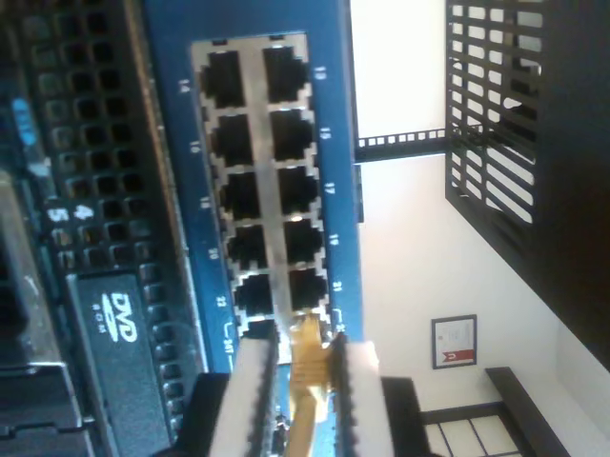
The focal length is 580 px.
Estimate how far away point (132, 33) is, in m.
0.122
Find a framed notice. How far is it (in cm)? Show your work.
Pixel: (454, 333)
Edges: (432, 342), (476, 342)
Apparent span = 476 − 432 = 44 px
True span ≈ 31.7 cm
Depth = focal length × true span ÷ apparent span = 580 × 31.7 ÷ 44 = 417.9 cm
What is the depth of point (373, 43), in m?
2.924
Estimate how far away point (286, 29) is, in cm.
13.1
